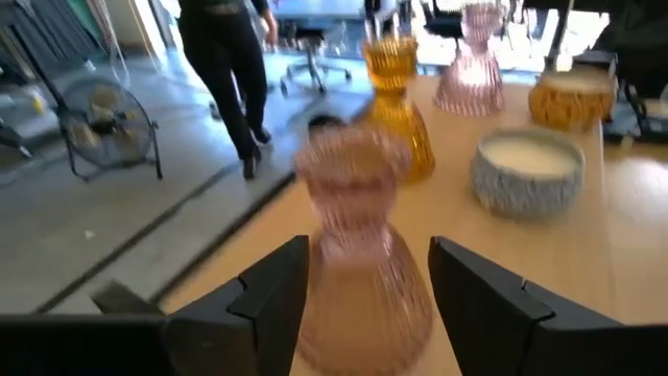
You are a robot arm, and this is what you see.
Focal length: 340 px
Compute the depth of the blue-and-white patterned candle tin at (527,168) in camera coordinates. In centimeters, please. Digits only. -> 20.4
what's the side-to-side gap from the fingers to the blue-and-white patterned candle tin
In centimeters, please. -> right by 10.5
